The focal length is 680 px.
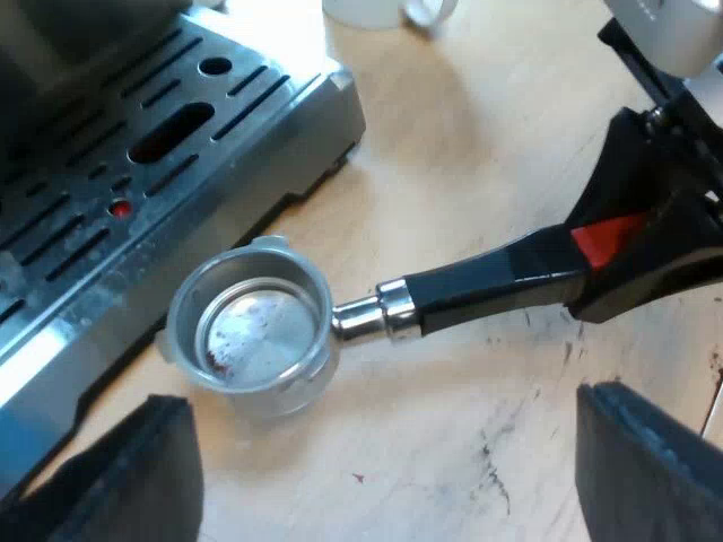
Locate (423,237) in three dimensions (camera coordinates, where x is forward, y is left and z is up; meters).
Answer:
(0.396, -0.030, 0.029)

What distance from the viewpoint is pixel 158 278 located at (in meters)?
0.315

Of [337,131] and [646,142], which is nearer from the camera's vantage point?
[646,142]

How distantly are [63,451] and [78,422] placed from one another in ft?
0.046

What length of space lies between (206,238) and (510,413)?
6.69 inches

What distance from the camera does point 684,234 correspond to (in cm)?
23.9

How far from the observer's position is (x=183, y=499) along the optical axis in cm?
11.1

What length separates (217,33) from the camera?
415 mm

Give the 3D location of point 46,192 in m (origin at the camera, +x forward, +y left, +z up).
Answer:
(0.329, 0.154, 0.046)

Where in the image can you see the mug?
(366,12)

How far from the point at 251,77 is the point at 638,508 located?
1.141 ft

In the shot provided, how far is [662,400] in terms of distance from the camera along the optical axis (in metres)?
0.337

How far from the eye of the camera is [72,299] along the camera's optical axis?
292 millimetres

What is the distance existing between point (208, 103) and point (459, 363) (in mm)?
193

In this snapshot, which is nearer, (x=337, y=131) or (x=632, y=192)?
(x=632, y=192)

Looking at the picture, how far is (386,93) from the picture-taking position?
18.74 inches

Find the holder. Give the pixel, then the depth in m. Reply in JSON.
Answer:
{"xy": [255, 334], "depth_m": 0.263}

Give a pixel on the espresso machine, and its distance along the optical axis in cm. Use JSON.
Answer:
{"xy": [137, 169], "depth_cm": 34.0}

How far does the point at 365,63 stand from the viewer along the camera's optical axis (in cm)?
49.6

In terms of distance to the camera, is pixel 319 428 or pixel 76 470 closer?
pixel 76 470
